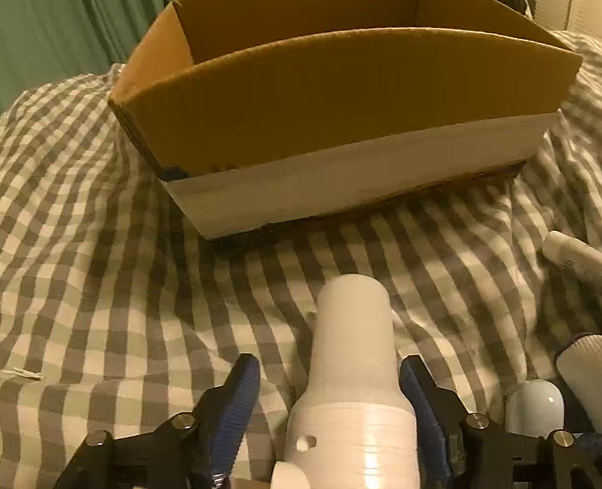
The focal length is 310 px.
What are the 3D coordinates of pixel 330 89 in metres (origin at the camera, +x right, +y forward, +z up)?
(0.009, 0.094, 0.052)

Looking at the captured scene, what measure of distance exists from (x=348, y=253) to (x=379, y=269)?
1.9 cm

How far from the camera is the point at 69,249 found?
0.131 metres

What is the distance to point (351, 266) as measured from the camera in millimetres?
157

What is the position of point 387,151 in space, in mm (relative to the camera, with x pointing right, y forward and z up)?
(36, 125, 40)

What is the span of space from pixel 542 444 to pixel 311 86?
131 mm

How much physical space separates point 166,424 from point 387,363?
0.072m

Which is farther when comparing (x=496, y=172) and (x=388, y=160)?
(x=496, y=172)

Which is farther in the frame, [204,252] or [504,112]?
[204,252]

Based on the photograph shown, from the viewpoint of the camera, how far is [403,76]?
0.310ft

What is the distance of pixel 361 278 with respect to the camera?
0.408ft

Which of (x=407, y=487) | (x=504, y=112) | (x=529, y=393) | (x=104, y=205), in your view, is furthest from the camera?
(x=104, y=205)

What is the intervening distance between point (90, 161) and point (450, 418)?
27.2 centimetres

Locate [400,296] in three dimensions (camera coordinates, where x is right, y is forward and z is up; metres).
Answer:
(0.049, 0.148, -0.025)

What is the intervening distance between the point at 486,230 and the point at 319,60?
0.427 ft

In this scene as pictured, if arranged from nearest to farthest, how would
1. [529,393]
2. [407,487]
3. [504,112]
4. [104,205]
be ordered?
[407,487] < [529,393] < [504,112] < [104,205]

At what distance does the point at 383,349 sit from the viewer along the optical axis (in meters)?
0.098

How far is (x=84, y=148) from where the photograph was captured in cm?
20.9

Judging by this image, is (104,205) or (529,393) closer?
(529,393)

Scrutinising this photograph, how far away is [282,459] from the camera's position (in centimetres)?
8.1

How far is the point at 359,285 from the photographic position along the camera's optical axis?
121 mm

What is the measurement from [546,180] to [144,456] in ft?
0.863

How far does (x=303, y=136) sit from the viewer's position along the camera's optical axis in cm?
10.8
